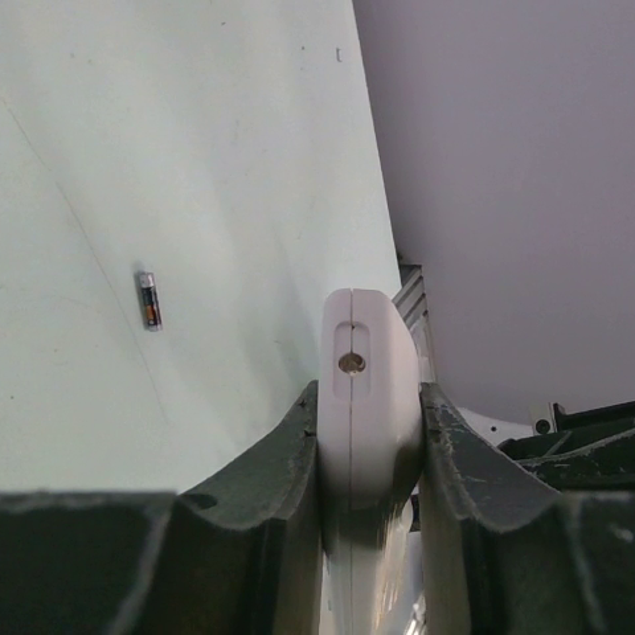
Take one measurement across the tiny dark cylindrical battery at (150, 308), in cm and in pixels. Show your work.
True span ≈ 4.1 cm
Endpoints: (145, 273), (154, 329)
Span in the image = √((154 - 145)² + (329 - 273)²) = 57 px
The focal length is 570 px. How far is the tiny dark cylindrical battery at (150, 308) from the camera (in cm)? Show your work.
Depth = focal length × true span / span in the image = 570 × 4.1 / 57 = 41.0 cm
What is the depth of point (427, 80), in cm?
71.5
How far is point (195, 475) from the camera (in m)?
0.464
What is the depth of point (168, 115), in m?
0.420
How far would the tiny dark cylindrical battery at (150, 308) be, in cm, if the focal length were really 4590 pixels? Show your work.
Depth = focal length × true span / span in the image = 4590 × 4.1 / 57 = 330.2 cm
